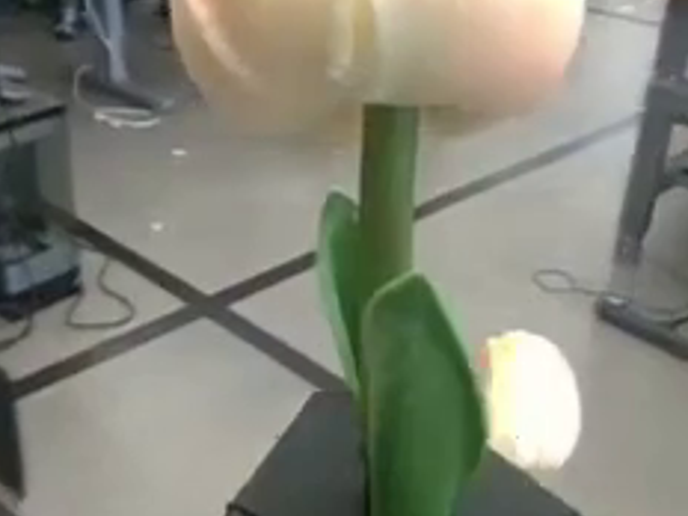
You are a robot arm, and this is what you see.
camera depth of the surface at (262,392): 219 centimeters
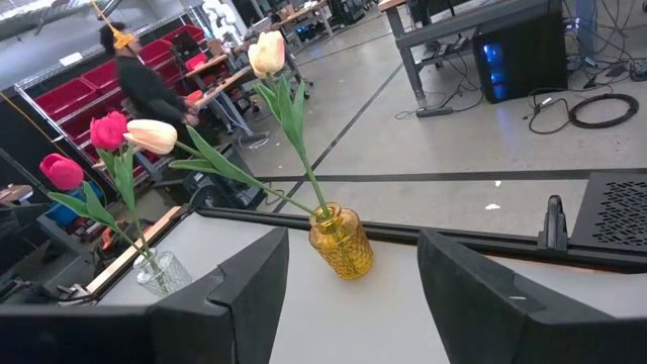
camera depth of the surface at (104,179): 403 centimeters
